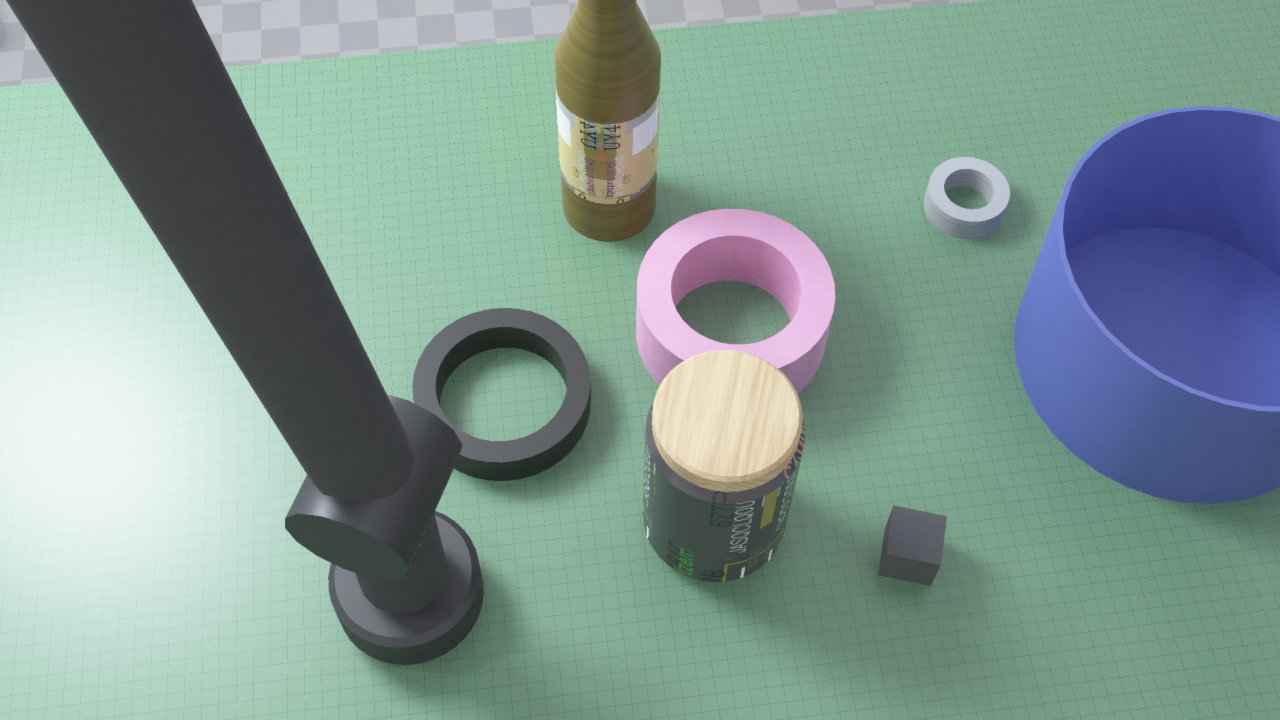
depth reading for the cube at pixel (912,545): 802 millimetres.
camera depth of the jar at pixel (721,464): 717 millimetres.
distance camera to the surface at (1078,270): 926 millimetres.
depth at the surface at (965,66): 1016 millimetres.
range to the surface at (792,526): 840 millimetres.
